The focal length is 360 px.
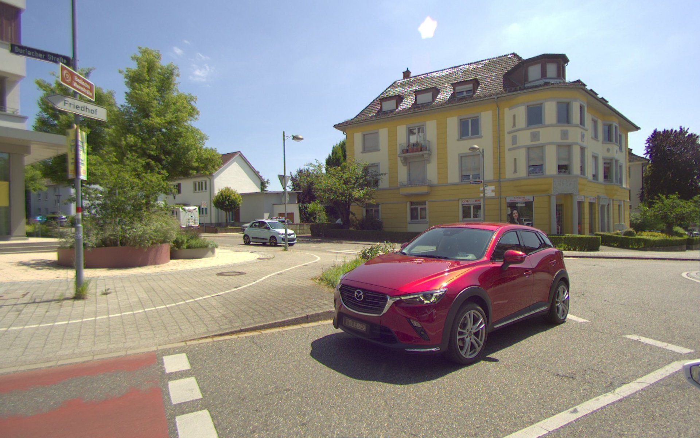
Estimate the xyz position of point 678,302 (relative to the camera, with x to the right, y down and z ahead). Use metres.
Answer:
(6.14, 1.45, 6.76)

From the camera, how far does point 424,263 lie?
4.33m

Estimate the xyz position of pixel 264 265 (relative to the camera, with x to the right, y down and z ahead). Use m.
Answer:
(-2.64, 1.25, 10.73)

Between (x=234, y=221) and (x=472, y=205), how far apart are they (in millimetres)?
28308

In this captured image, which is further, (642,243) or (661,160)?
(661,160)

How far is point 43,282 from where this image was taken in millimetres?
7521

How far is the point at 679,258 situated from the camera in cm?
1585

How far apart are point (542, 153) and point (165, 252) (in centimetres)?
2524

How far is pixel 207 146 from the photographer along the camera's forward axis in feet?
93.3

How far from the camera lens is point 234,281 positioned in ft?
26.5

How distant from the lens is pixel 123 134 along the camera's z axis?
907 inches

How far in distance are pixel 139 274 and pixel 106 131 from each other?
2400cm

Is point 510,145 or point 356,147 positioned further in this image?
point 356,147

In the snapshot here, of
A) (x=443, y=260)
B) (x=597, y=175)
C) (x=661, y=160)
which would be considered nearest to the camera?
(x=443, y=260)

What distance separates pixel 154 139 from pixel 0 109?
8452 mm

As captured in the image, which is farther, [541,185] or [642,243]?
[541,185]

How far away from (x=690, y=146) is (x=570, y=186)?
98.7ft

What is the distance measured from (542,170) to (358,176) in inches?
543

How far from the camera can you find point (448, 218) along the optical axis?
1191 inches

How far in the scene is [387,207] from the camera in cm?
3310

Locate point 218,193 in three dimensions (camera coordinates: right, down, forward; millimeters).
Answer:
(-14487, -2861, 38668)

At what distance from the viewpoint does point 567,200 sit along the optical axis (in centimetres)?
2661

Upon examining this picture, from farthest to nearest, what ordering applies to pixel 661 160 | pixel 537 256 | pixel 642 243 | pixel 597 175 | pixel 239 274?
pixel 661 160, pixel 597 175, pixel 642 243, pixel 239 274, pixel 537 256
